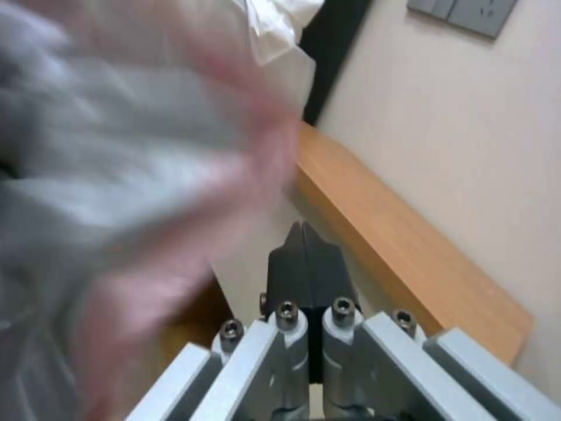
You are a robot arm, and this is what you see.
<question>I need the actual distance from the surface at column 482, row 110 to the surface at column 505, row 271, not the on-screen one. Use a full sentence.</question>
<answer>The distance from the surface at column 482, row 110 to the surface at column 505, row 271 is 0.195 metres.</answer>
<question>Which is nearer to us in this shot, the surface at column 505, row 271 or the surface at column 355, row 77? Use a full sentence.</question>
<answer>Between the surface at column 505, row 271 and the surface at column 355, row 77, the one that comes first in depth is the surface at column 505, row 271.</answer>
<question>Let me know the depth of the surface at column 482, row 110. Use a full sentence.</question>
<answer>The depth of the surface at column 482, row 110 is 0.458 metres.</answer>
